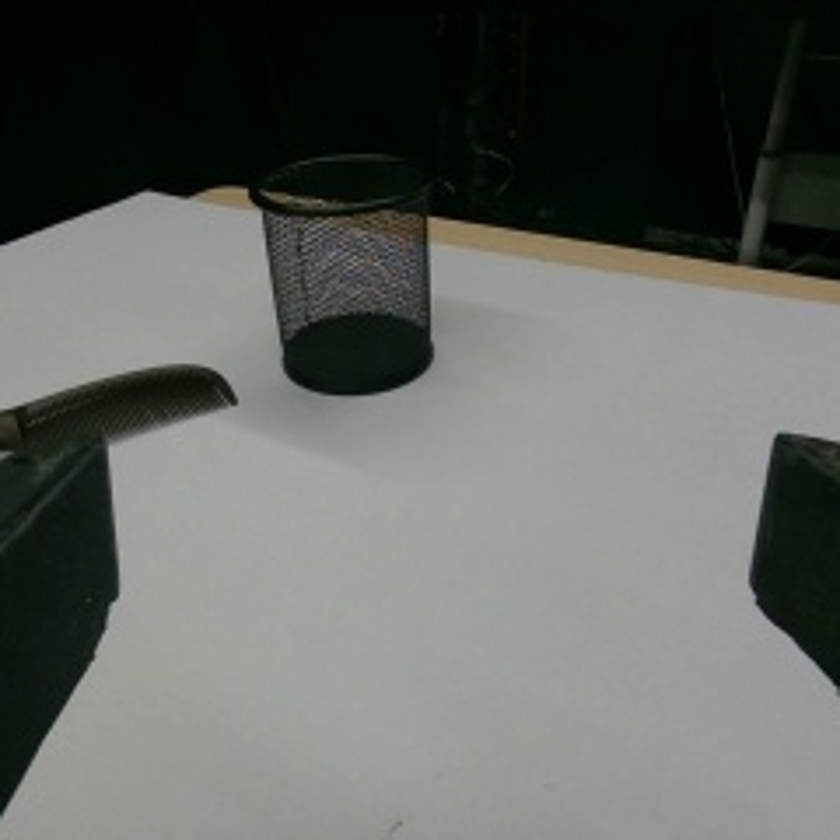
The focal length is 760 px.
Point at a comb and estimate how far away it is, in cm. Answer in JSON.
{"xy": [138, 400], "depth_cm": 38.7}
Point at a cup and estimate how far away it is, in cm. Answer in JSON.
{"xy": [323, 208], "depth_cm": 33.2}
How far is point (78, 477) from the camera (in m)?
0.083
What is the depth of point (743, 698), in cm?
22.8
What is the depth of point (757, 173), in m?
1.508
